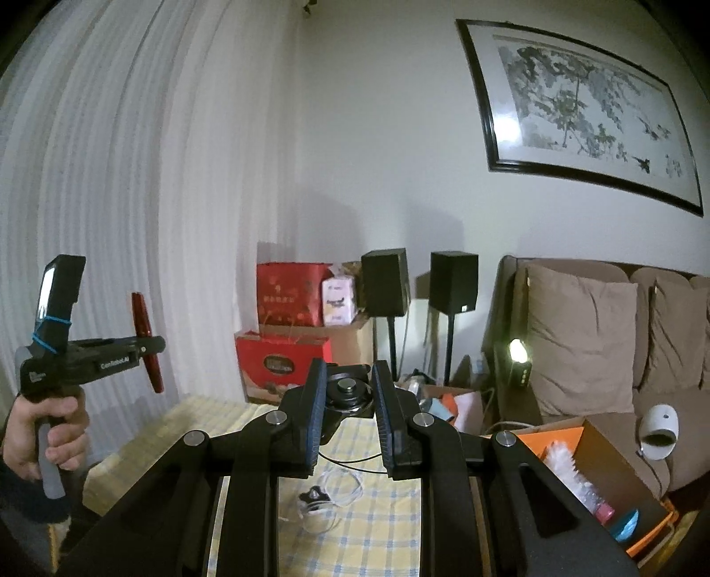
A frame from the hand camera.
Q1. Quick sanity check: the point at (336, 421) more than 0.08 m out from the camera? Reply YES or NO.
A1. YES

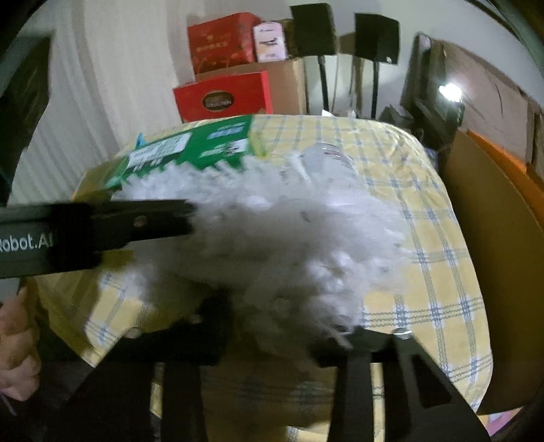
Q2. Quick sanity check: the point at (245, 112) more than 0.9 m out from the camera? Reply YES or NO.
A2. NO

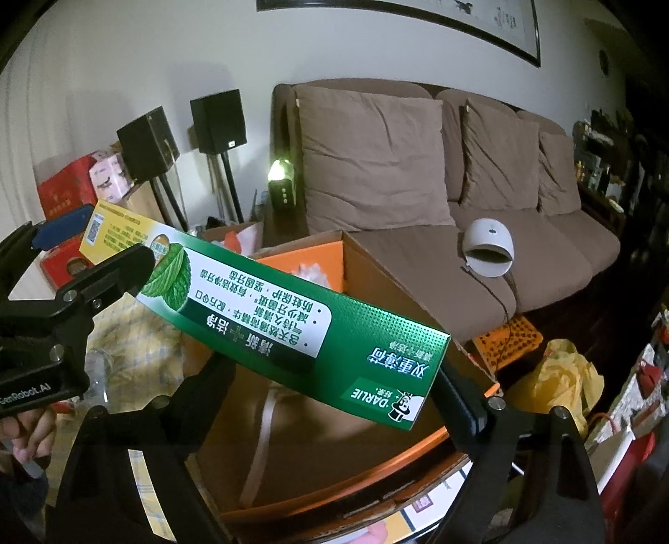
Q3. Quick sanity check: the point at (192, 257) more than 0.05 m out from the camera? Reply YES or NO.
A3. YES

